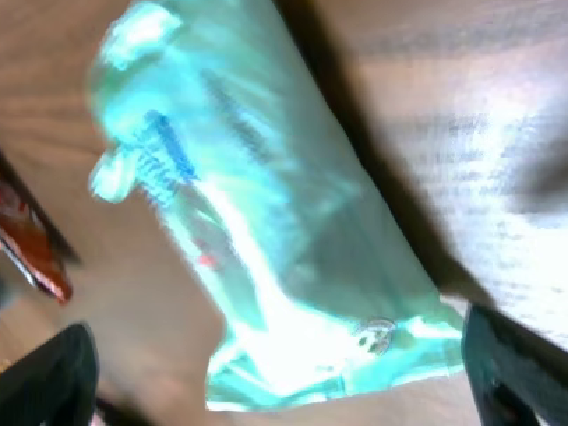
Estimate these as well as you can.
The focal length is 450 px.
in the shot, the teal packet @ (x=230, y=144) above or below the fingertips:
Above.
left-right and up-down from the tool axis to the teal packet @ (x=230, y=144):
Left: 0.8 centimeters / up: 3.6 centimeters.
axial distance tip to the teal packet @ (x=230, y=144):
2.7 centimeters.
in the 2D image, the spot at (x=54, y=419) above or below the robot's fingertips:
Below.
